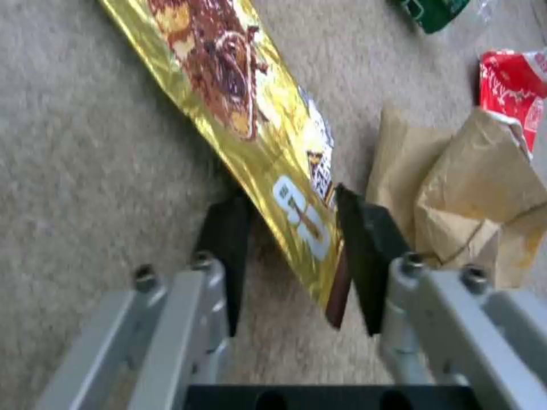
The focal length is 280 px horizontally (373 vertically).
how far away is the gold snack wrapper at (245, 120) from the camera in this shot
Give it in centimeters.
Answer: roughly 11.5 centimetres
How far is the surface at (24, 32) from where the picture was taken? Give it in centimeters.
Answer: roughly 8.8 centimetres
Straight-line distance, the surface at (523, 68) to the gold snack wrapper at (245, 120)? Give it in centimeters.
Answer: roughly 38.8 centimetres
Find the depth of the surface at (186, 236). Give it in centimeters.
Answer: roughly 10.5 centimetres
